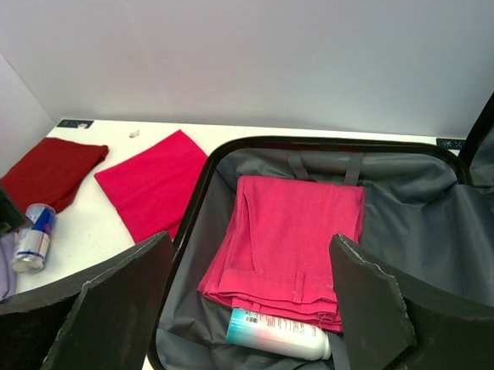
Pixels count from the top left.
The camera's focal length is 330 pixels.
To be placed on the pink cloth located at (269, 268), does the white bottle have to go down or up in the frame? up
right or left: gripper position relative to the pink cloth located at (269, 268) in the photo? left
